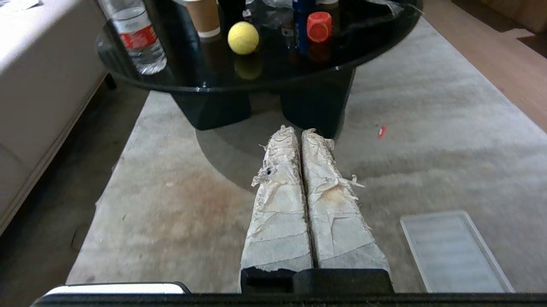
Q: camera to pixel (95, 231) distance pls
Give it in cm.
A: It's 84.6 centimetres away.
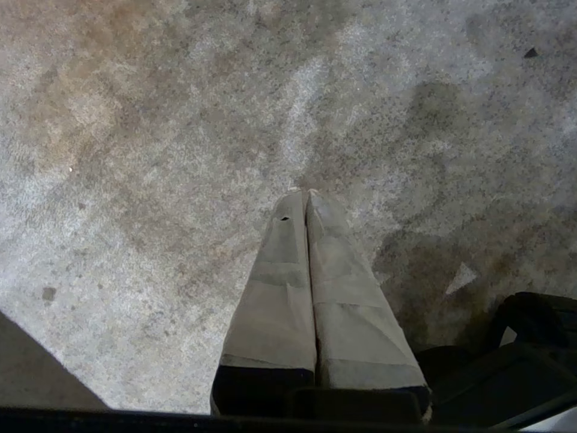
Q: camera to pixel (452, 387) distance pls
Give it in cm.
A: It's 34.9 centimetres away.
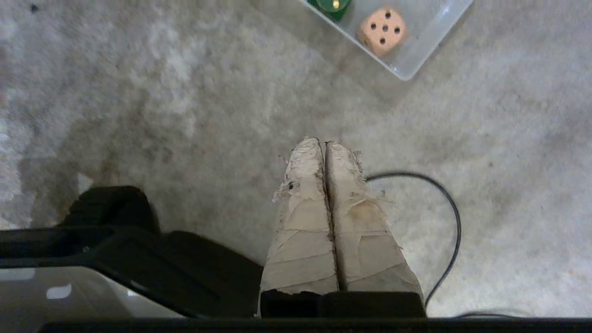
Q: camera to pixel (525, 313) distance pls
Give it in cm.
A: It's 55.2 centimetres away.
